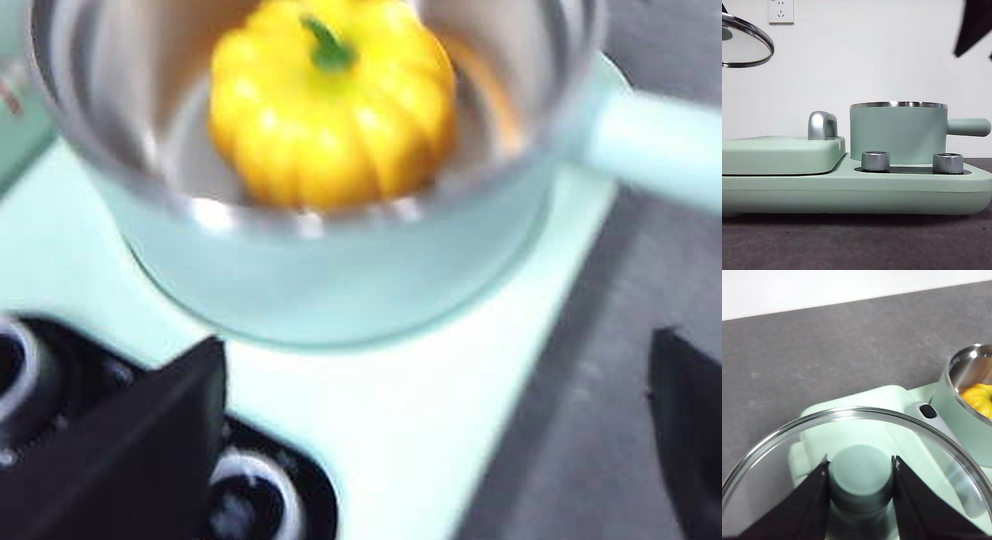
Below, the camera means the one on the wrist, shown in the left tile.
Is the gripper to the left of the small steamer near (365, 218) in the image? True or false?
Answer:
false
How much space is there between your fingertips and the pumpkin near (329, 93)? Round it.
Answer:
Close to 15cm.
